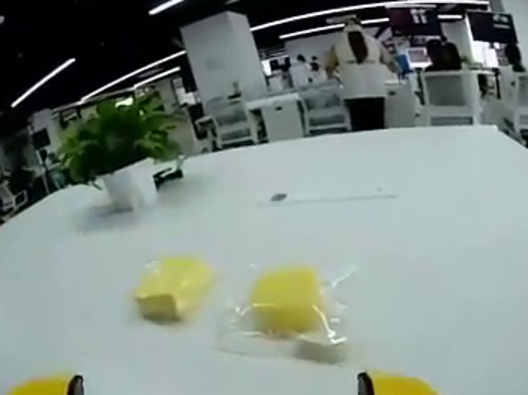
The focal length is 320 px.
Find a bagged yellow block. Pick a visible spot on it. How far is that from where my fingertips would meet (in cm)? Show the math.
Where the fingertips would meet: at (247, 369), depth ≈ 12.8 cm
Bagged yellow block: at (176, 283), depth ≈ 40.1 cm
Ahead = object depth − fingertip depth = 40.1 − 12.8 = 27.3 cm
Right of the fingertips ≈ -6.7 cm
Down from the fingertips ≈ 0.0 cm
Straight-line distance = √(ahead² + right² + down²) = √(27.3² + (-6.7)² + 0.0²) = 28.1 cm
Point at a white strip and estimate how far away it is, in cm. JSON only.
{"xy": [152, 11], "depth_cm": 373.7}
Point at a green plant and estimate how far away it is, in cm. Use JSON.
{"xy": [119, 135], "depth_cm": 78.8}
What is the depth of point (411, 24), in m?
2.227
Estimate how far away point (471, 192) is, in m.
0.445
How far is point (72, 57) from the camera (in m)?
4.546
